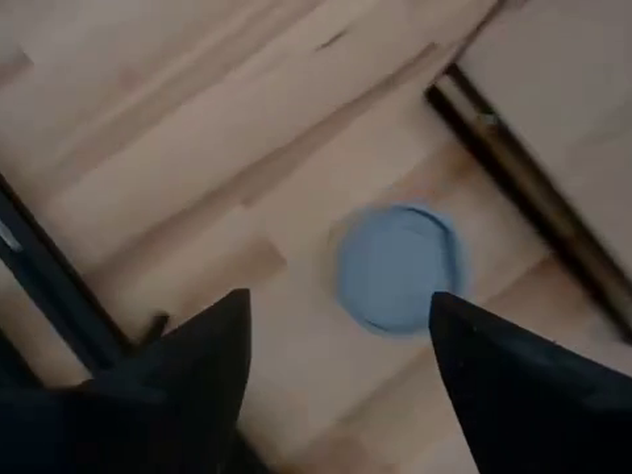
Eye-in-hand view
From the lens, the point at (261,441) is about 25.6 cm away.
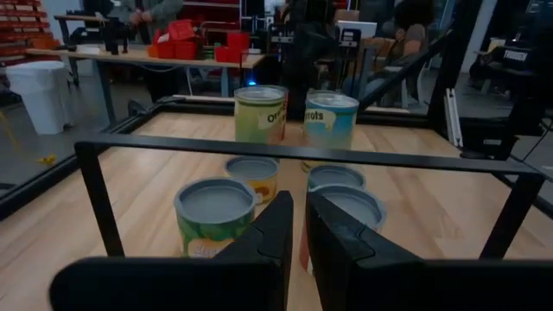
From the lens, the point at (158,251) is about 30.3 cm away.
